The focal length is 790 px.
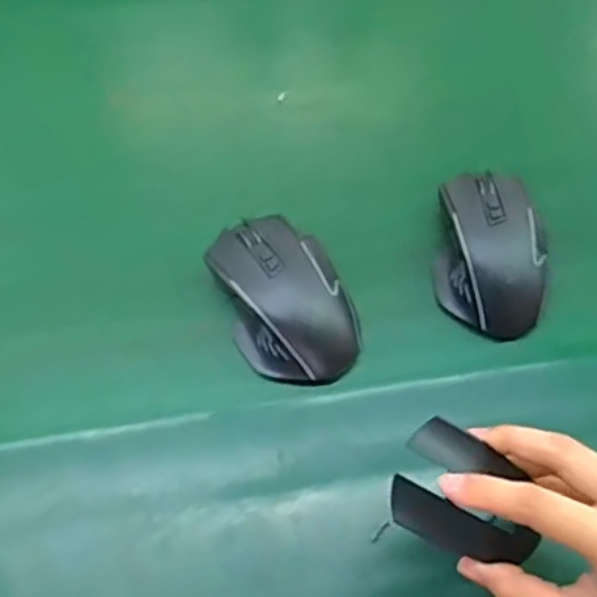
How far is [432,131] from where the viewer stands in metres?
0.87

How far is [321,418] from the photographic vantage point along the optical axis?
464mm

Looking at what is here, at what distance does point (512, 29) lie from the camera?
0.76 meters

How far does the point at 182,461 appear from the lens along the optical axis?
45.3 cm

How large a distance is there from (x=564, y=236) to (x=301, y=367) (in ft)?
1.60

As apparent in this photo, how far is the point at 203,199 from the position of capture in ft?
3.01

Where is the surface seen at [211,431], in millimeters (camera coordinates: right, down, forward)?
(-49, 76, 460)

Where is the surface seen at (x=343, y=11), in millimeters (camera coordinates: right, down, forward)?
(47, -293, 802)

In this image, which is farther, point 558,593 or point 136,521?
point 136,521

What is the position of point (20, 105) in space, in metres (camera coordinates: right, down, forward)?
(-0.273, -0.192, 0.817)

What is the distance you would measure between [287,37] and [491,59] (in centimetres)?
21.4

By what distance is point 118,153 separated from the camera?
2.870 feet

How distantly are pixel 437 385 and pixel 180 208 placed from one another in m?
0.52

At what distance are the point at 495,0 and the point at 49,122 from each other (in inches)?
18.32

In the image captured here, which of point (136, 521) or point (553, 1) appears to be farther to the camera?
point (553, 1)

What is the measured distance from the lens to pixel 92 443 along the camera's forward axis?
47.0 cm

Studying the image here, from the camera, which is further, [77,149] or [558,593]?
[77,149]

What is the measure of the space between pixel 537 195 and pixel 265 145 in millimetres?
311

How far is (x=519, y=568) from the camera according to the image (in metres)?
0.35

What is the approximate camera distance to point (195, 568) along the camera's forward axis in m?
0.43

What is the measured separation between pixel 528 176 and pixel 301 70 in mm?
272

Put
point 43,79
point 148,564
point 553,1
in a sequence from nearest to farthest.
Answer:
point 148,564 < point 553,1 < point 43,79

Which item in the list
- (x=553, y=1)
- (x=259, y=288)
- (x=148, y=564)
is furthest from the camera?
(x=553, y=1)
